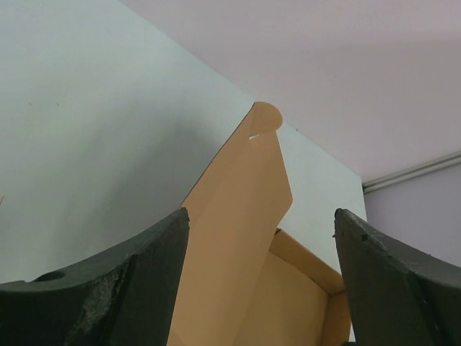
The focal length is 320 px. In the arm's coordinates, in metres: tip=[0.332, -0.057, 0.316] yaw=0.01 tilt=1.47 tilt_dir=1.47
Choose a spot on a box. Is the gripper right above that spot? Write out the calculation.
Box: at (262, 307)
Spot straight below the gripper: (58, 292)
Offset right in the image ≈ 0.292 m
Offset up in the image ≈ 0.013 m (as if seen from straight overhead; perspective puts the point's pixel below the landing spot)
Image right, in the arm's axes = (cos(yaw), sin(yaw)) = (cos(0.01), sin(0.01)) = (1.000, 0.010)
Image up, in the arm's axes = (-sin(yaw), cos(yaw)) = (-0.010, 1.000)
Move = offset right * image right + offset up * image up = 0.292 * (1.000, 0.010) + 0.013 * (-0.010, 1.000) = (0.292, 0.016) m
New position = tip + move = (0.332, -0.057) + (0.292, 0.016) = (0.624, -0.041) m
Length of the move = sqrt(0.292^2 + 0.016^2) = 0.292 m
Lined up (within 0.02 m)? 0.292 >= 0.02, so no
